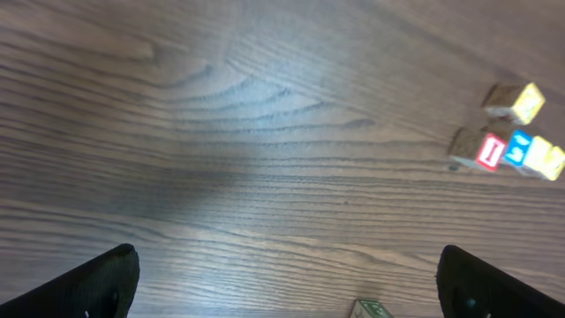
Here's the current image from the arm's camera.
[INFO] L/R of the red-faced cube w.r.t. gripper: right
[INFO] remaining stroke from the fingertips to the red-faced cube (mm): 172
